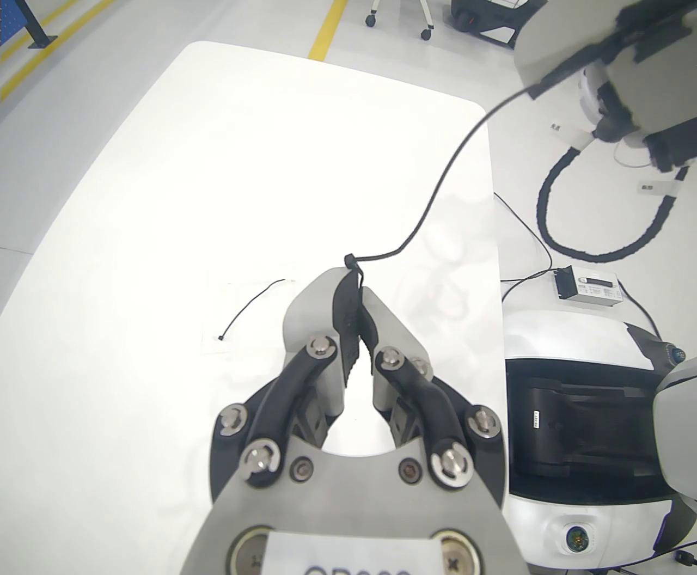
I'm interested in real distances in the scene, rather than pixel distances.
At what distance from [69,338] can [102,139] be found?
1403mm

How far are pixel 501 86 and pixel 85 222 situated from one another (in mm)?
2176

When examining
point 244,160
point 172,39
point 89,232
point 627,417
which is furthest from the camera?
point 172,39

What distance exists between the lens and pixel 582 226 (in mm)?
1261

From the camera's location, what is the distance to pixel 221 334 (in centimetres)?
28.5

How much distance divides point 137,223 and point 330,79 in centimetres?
41.0

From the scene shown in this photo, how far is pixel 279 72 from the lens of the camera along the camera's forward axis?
45.3cm

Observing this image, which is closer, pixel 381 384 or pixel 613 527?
pixel 381 384

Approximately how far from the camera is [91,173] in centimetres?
32.6

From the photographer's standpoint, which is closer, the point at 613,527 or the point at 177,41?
the point at 613,527

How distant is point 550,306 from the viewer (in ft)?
3.511

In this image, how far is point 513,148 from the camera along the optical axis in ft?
4.582

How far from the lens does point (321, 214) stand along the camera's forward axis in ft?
1.180

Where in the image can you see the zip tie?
(436, 189)

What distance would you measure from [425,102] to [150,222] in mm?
500

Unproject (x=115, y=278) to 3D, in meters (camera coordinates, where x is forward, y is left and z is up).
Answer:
(0.286, 0.274, 0.011)

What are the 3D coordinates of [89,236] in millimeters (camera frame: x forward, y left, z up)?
(298, 322, 63)

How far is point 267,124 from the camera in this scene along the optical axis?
1.325ft
